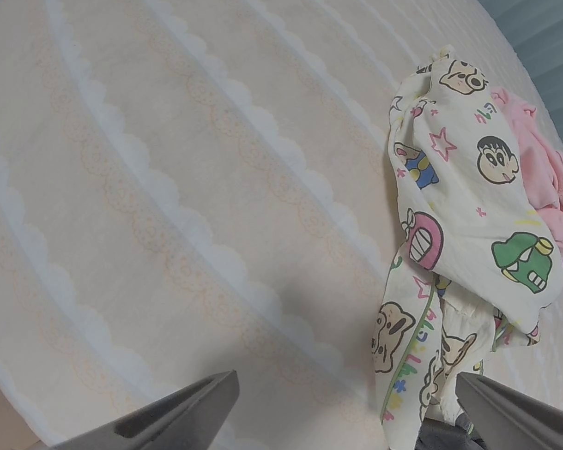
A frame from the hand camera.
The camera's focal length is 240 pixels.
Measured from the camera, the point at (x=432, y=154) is 14.5 cm away.
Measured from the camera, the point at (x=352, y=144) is 17.8 cm away.
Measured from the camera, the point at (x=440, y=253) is 11.9 cm away.
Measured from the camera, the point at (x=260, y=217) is 14.8 cm away.
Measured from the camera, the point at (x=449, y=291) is 13.6 cm away.
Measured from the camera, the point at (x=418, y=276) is 14.7 cm away.
